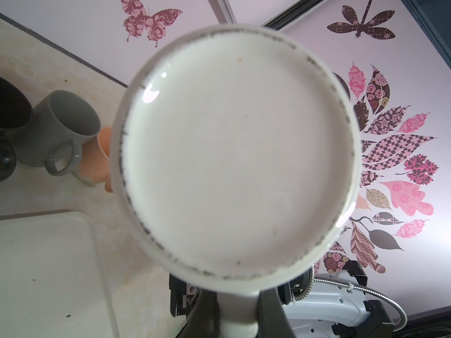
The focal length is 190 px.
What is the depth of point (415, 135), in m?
0.60
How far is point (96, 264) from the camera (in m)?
0.35
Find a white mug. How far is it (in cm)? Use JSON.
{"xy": [236, 156], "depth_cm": 5.9}
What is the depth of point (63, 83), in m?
0.46
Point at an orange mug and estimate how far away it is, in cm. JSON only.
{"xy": [93, 169], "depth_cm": 37.6}
